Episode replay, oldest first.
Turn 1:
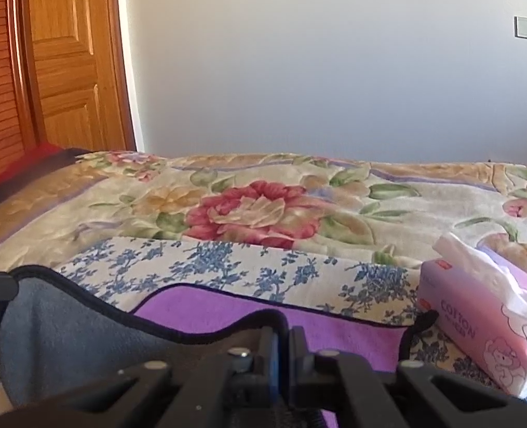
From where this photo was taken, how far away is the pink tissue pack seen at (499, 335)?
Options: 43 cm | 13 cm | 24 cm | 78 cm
24 cm
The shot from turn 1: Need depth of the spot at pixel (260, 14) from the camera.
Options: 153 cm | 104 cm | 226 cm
153 cm
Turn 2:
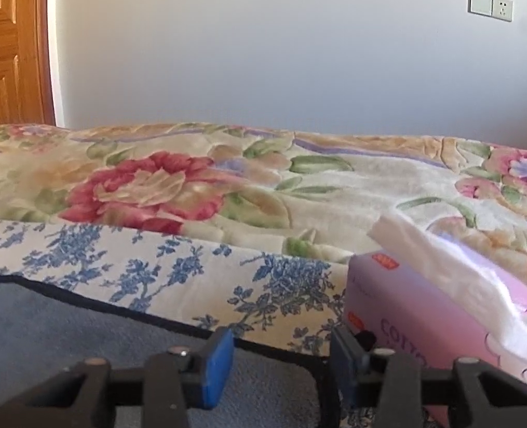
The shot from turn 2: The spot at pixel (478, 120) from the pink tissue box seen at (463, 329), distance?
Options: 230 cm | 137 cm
137 cm
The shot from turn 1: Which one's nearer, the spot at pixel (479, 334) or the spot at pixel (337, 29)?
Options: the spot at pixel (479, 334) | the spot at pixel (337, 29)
the spot at pixel (479, 334)
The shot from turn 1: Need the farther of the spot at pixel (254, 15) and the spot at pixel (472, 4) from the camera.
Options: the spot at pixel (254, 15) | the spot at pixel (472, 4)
the spot at pixel (254, 15)
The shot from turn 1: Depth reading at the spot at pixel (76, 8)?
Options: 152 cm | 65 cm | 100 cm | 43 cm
152 cm
